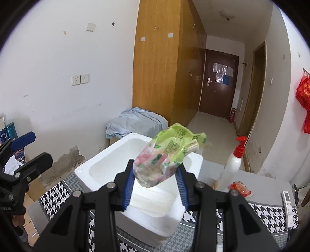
need distance the point at (202, 96) to the point at (129, 178)
(A) 789 mm
(B) 3804 mm
(C) 8350 mm
(D) 1733 mm
B
which of the tall wooden wardrobe at (158, 67) and the dark door at (219, 83) does the camera see from farther away
(A) the tall wooden wardrobe
(B) the dark door
B
Checking: how far is the point at (244, 177) from the white foam box at (149, 200)?
(A) 176 mm
(B) 380 mm
B
